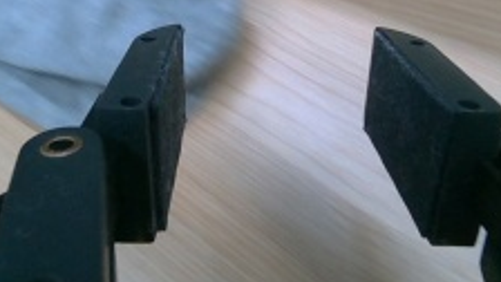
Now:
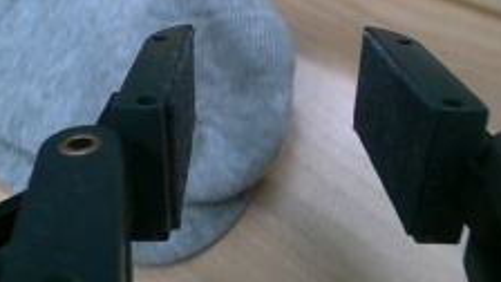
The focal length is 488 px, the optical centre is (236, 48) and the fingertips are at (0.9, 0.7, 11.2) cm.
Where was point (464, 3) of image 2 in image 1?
out of view
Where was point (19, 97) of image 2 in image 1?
[7, 22]
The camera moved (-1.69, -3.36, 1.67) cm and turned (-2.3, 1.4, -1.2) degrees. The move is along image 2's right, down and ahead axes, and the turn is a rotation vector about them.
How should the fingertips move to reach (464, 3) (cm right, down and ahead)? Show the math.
Match in image 1: out of view, so can't triangulate
Estimated depth: about 16.4 cm
Right of the camera = (x - centre x) * depth / focal length = (464 - 236) * 16.4 / 488 = 7.7 cm
Down from the camera = (y - centre y) * depth / focal length = (3 - 48) * 16.4 / 488 = -1.5 cm
Offset = (right, down, depth) - fingertips = (7.7, -1.5, 16.4) - (0.9, 0.7, 11.2) = (6.8, -2.2, 5.2) cm
If I closed now, would that point be between the fingertips? no
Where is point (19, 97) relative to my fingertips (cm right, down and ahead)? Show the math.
Match in image 1: (7, 22)
Lens distortion: small
With the camera's turn undone = (7, 22) rotated by (2.3, -1.4, 1.2) degrees = (-8, -3)
Disparity in y = -3 - 97 = -100 px
Pixels from centre = -3 - 48 = -51 px
Depth = (focal length * move down - pixels from centre * move ahead) / disparity = (488 * (-3.36) - (-51) * 1.67) / (-100) = (-1639.68 - (-85.17)) / (-100) = -1554.51 / (-100) = 15.5 cm
Right of the camera = (x - centre x) * depth / focal length = (19 - 236) * 15.5 / 488 = -6.9 cm
Down from the camera = (y - centre y) * depth / focal length = (97 - 48) * 15.5 / 488 = 1.6 cm
Offset = (right, down, depth) - fingertips = (-6.9, 1.6, 15.5) - (0.9, 0.7, 11.2) = (-7.8, 0.9, 4.3) cm
If I closed now, would that point be between the fingertips? no
